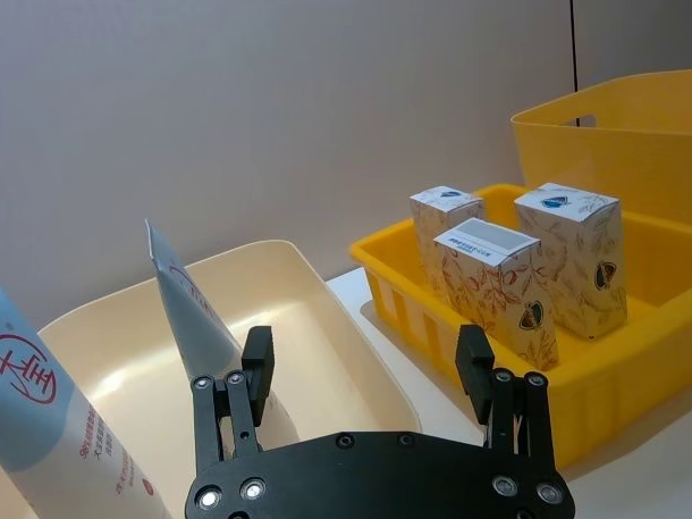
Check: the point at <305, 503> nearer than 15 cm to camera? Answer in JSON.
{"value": true}
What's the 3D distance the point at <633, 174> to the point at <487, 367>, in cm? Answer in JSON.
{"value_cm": 29.6}
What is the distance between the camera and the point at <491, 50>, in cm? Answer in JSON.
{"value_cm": 50.3}
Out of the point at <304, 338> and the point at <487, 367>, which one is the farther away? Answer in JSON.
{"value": "point at <304, 338>"}
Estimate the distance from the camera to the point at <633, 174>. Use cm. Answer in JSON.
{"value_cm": 36.6}
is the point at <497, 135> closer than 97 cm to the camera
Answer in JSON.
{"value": true}
